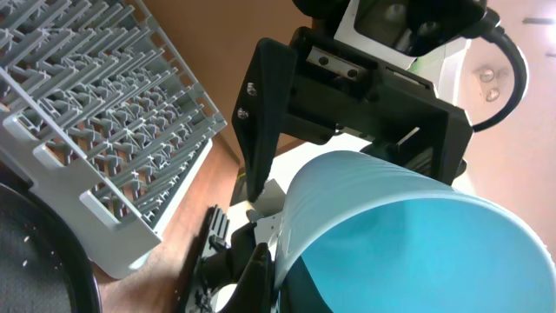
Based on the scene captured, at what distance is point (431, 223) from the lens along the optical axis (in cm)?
12.2

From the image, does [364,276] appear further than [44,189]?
No

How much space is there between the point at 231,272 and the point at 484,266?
46.3 centimetres

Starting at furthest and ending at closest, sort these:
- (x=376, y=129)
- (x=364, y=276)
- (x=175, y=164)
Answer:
(x=175, y=164) > (x=376, y=129) > (x=364, y=276)

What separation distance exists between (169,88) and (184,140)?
15.4 cm

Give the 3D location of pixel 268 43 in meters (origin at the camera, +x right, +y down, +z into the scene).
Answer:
(-0.005, -0.059, 0.146)

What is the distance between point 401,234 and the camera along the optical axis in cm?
13.8

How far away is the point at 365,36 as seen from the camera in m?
0.168

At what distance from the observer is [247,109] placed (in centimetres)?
17.5

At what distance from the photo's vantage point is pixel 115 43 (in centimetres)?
62.7

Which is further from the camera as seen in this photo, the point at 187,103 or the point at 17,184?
the point at 187,103

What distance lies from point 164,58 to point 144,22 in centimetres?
9.3

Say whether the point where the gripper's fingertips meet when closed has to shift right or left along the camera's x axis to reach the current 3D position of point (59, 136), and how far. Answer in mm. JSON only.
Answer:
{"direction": "left", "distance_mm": 246}

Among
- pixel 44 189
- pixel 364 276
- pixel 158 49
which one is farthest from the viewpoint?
pixel 158 49

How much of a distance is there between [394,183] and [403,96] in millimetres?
100

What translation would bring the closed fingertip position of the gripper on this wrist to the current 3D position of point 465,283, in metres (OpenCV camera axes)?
(0.077, 0.018, 0.019)

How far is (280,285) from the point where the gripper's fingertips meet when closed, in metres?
0.024

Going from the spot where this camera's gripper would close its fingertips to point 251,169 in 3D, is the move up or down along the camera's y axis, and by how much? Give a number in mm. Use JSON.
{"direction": "up", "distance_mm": 28}

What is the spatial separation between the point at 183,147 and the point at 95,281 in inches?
14.37

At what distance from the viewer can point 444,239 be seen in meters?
0.118

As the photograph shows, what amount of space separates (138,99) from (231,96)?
30.9 centimetres

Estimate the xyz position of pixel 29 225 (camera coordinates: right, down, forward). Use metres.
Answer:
(-0.296, 0.081, 0.332)

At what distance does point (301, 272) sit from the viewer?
71 mm

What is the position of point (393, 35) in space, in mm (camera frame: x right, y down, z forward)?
(64, -67, 154)

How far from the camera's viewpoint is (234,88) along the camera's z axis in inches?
34.12

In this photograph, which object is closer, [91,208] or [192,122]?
[91,208]

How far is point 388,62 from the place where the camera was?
17.5cm
